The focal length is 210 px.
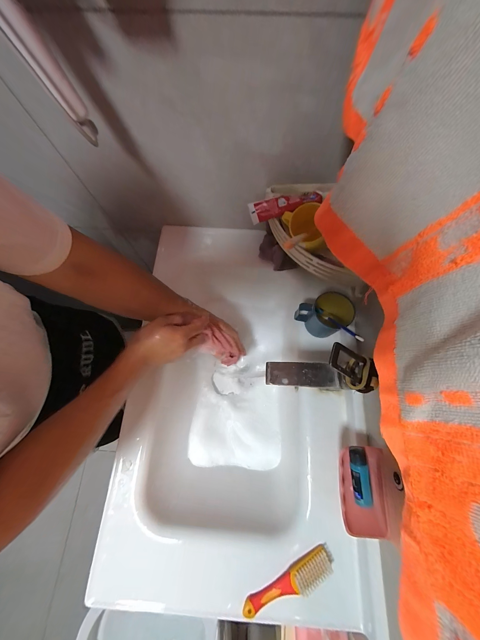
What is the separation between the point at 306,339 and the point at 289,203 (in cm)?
34.0

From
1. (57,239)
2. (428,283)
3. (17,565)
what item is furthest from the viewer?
(17,565)

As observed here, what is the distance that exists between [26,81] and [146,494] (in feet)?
2.514

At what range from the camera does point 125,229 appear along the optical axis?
62.8cm

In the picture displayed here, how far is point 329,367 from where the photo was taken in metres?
0.379

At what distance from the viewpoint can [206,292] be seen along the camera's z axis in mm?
653

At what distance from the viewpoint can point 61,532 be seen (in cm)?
125.7

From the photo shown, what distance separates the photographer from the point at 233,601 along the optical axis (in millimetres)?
374

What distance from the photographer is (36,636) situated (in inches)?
38.90

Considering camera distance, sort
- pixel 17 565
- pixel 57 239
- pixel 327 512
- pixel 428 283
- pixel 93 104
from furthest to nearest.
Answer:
pixel 17 565, pixel 327 512, pixel 93 104, pixel 57 239, pixel 428 283

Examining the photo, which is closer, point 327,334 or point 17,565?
point 327,334

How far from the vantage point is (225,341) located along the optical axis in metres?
0.500

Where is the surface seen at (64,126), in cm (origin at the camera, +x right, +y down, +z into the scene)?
(-32.6, -35.9, 39.8)

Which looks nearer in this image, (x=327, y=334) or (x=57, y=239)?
(x=57, y=239)

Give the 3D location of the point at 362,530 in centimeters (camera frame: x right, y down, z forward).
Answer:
(19.5, 33.5, 34.1)

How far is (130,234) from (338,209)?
0.641 meters

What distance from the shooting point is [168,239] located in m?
0.600

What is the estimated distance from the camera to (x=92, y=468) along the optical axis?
4.734 ft

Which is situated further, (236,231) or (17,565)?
(17,565)

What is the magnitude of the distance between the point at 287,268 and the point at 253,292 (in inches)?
4.61

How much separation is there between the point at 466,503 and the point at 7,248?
0.410 metres

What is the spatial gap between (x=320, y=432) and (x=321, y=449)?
1.47 inches

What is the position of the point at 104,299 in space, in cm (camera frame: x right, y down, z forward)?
(-21.6, -3.3, 34.1)
